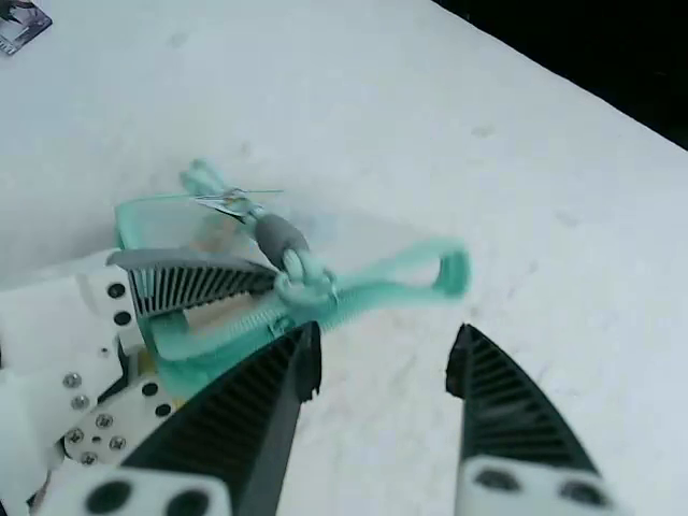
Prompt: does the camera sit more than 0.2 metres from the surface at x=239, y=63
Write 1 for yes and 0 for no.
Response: 1

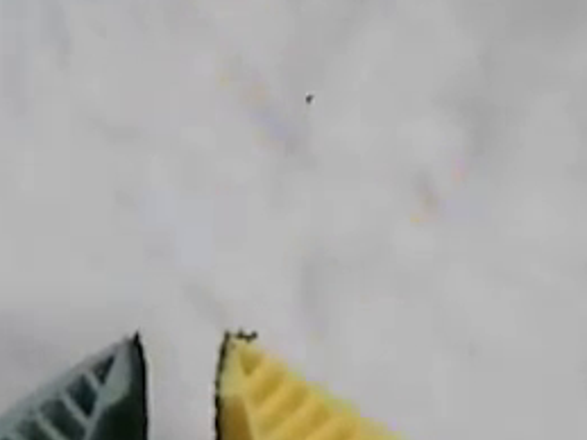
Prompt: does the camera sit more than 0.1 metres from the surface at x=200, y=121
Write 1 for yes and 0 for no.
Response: 1

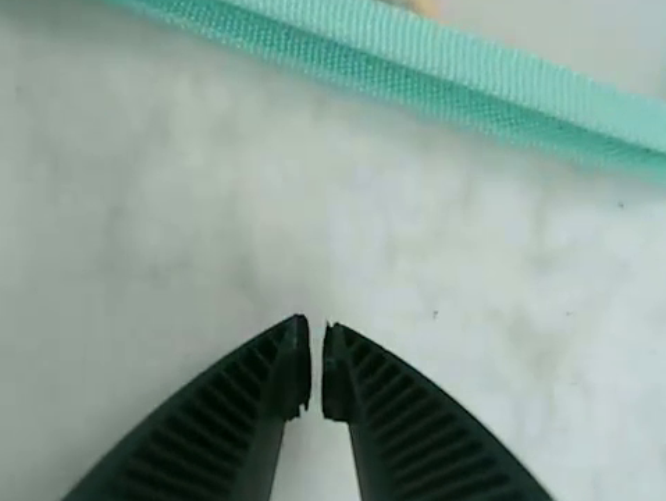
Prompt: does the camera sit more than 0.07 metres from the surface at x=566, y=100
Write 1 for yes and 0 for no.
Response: 1

